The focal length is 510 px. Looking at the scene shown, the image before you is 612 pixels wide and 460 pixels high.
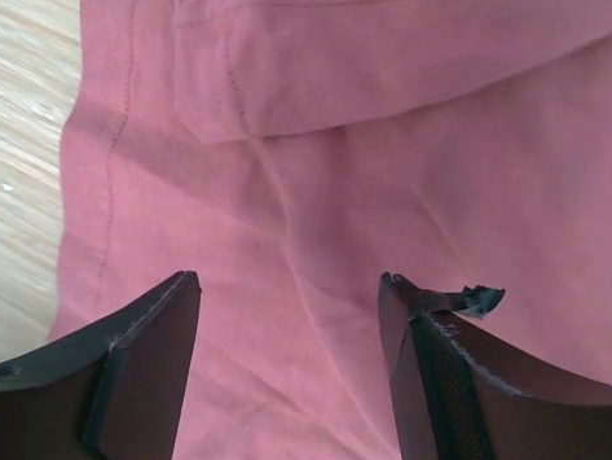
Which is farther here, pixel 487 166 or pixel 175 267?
pixel 175 267

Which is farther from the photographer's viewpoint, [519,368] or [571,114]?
[571,114]

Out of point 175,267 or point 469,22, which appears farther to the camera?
point 175,267

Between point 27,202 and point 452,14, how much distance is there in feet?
0.605

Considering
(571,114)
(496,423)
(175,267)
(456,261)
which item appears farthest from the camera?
(175,267)

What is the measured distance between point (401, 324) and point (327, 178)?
0.067m

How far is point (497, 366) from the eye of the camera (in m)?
0.081

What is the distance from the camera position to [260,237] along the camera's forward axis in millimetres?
187

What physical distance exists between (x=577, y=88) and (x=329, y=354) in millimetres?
122

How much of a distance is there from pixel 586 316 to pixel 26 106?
22.3 centimetres

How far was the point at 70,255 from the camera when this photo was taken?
215 mm

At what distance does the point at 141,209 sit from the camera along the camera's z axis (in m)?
0.199

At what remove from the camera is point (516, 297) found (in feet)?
0.555

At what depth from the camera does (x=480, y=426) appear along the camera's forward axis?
0.071 metres

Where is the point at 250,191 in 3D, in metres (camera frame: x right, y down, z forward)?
(-0.020, -0.014, 0.184)

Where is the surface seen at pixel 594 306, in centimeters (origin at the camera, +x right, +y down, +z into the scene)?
(9.2, 2.4, 16.3)

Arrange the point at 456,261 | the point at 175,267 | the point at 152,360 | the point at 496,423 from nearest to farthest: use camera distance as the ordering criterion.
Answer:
the point at 496,423 < the point at 152,360 < the point at 456,261 < the point at 175,267

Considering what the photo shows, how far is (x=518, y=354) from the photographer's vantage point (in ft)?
0.292

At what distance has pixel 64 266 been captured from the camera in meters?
0.218

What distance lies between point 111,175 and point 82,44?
0.165 ft

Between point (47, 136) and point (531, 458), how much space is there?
20.7cm

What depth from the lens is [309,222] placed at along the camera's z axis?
0.180m

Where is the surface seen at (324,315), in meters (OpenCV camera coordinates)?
(0.007, 0.032, 0.190)
